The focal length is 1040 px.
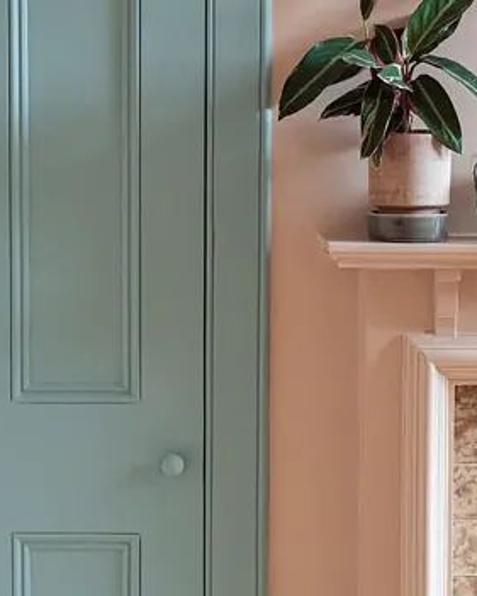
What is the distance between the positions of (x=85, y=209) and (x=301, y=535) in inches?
25.6

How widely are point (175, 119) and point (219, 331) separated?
0.36m

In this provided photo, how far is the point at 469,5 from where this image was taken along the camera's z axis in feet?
5.26

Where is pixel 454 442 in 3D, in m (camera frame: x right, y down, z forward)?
(0.35, 0.23, 1.72)

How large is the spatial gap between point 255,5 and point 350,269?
18.1 inches

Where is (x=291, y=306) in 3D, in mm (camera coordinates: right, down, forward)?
(88, 13, 1740)

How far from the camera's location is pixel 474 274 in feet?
5.43

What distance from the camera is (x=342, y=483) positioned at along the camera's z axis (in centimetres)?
177

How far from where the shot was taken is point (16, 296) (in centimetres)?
173

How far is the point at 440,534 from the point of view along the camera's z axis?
5.58 ft

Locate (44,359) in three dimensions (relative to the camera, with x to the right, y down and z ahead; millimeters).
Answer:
(-322, 100, 1750)

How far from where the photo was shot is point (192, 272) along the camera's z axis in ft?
5.63

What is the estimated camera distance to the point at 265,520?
5.79ft

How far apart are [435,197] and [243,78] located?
365 millimetres

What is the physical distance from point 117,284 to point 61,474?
330mm

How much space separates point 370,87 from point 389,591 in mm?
821

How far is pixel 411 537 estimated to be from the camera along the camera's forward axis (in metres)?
1.70

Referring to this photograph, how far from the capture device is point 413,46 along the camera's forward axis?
5.14 feet
